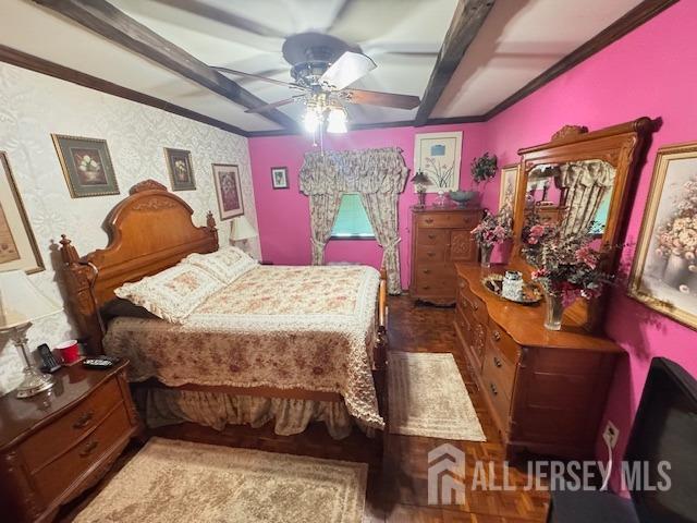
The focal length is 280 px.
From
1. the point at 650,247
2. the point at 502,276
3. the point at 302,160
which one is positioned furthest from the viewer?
the point at 302,160

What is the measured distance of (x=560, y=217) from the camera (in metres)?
1.89

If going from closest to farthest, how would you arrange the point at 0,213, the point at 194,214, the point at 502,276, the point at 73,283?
the point at 0,213 → the point at 73,283 → the point at 502,276 → the point at 194,214

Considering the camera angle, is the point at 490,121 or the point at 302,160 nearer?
the point at 490,121

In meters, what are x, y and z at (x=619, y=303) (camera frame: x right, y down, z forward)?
(1.42, 0.22, 1.46)

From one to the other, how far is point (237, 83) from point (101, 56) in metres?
0.82

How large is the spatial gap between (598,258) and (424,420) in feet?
4.90

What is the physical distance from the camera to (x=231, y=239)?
3.47 metres

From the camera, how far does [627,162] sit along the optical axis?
52.9 inches

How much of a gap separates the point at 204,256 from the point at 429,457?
2.47 metres

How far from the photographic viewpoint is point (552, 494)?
1096mm

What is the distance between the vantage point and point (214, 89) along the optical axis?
2059 mm

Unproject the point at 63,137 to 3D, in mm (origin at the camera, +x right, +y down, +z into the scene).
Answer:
(-1851, -803, 1806)

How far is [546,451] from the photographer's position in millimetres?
1645

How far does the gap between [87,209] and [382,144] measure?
3.17m

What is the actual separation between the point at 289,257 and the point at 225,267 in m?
1.73

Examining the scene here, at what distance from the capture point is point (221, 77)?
2.03 metres

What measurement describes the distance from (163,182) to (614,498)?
3.59 m

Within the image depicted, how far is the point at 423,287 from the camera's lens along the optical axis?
3615mm

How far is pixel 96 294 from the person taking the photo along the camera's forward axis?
1.90 metres

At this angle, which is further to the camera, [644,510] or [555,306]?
[555,306]

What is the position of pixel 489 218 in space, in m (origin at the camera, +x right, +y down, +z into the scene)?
(1.37, -0.42, 2.70)

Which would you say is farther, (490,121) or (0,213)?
(490,121)
